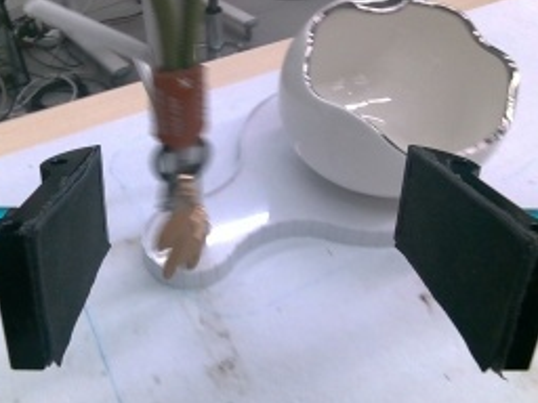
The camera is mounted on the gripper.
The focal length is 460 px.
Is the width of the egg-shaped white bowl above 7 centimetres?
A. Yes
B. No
A
